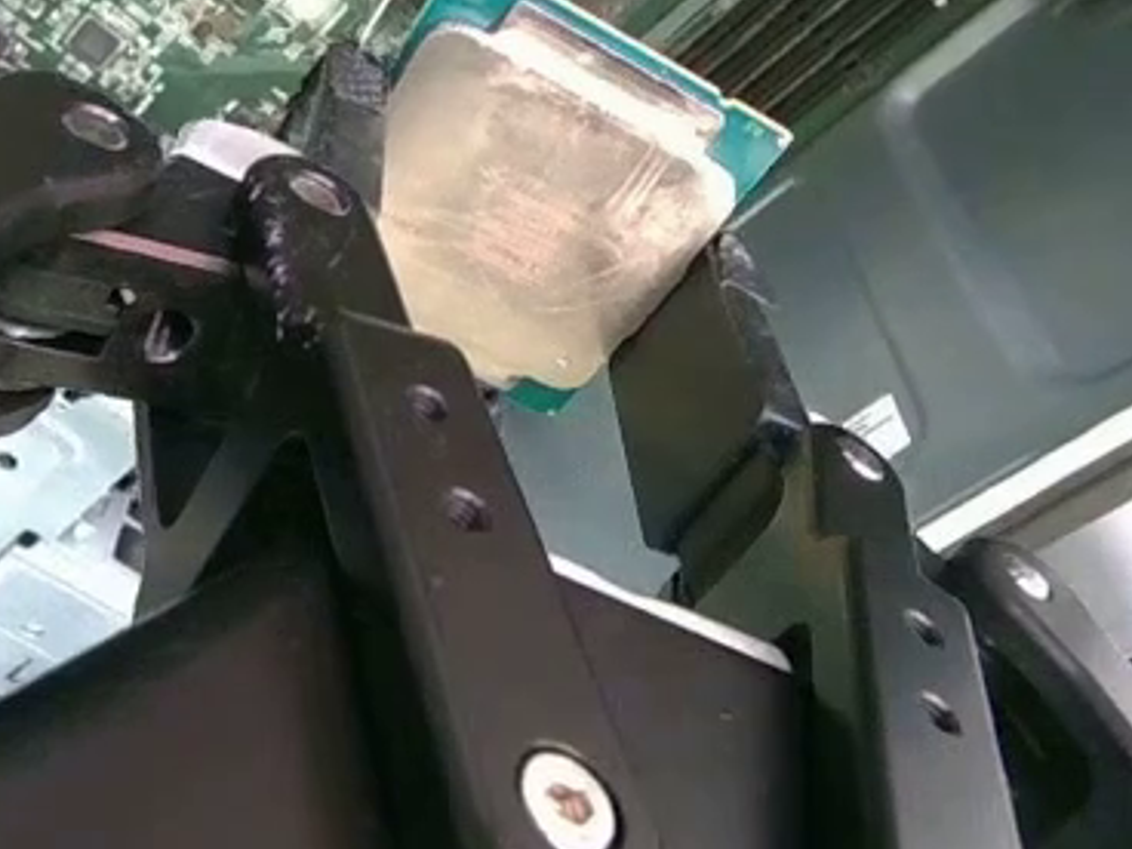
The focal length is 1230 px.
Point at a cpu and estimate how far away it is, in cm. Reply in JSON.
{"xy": [552, 192], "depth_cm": 14.3}
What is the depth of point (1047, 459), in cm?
21.2
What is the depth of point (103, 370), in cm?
10.5
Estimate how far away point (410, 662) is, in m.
0.07
